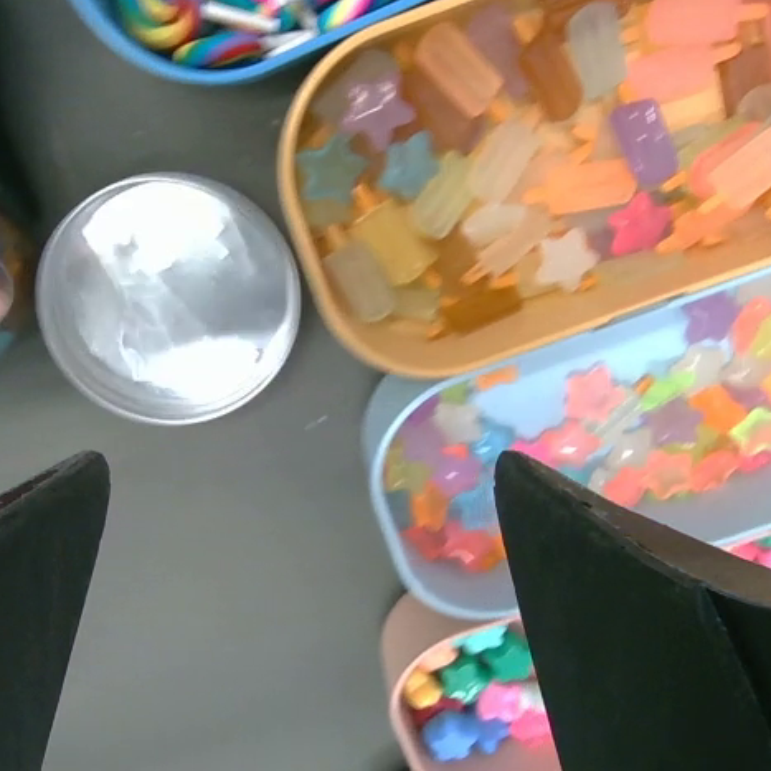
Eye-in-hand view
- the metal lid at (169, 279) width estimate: 92mm
